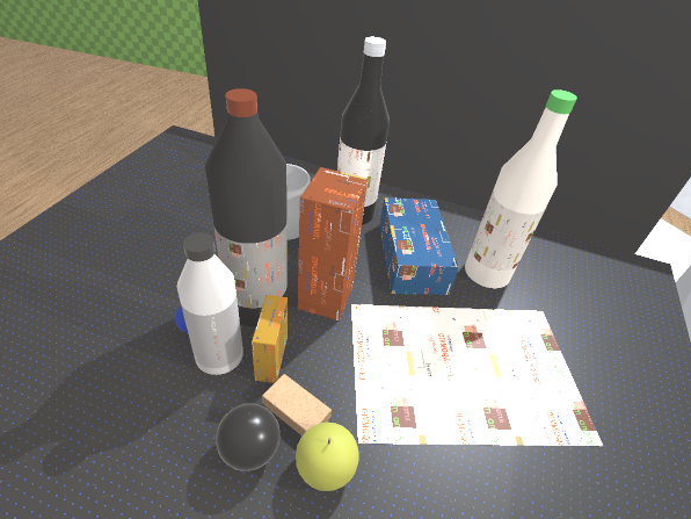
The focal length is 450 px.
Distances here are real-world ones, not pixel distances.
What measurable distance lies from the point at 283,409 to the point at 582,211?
79.4 cm

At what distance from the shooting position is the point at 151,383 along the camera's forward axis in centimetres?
54.5

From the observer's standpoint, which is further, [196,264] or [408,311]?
[408,311]

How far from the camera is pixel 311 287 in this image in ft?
2.002

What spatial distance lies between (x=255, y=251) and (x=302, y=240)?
2.47 inches

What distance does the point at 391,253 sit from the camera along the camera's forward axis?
69.5 cm

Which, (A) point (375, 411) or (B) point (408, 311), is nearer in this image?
(A) point (375, 411)

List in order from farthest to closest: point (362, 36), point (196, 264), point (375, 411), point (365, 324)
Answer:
point (362, 36), point (365, 324), point (375, 411), point (196, 264)

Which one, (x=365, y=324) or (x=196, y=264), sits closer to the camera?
(x=196, y=264)

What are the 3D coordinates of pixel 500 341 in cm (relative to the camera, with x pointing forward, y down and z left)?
(63.9, 11.8, -22.1)

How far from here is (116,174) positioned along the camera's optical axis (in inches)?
33.49

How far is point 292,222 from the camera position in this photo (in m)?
0.735

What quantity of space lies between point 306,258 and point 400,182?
57.4cm

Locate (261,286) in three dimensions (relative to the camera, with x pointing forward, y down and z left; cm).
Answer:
(56.8, 3.4, 10.7)

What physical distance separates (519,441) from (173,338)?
0.457 metres

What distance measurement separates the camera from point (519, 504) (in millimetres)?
481

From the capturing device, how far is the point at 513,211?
61.7 centimetres

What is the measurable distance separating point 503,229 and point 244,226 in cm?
36.9

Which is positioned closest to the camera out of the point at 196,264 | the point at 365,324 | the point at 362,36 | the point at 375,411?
the point at 196,264

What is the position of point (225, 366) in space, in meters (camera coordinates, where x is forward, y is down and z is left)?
(0.555, 0.133, 0.150)

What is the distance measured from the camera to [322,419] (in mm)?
510

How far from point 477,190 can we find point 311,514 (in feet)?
2.579

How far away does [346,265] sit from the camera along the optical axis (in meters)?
0.565
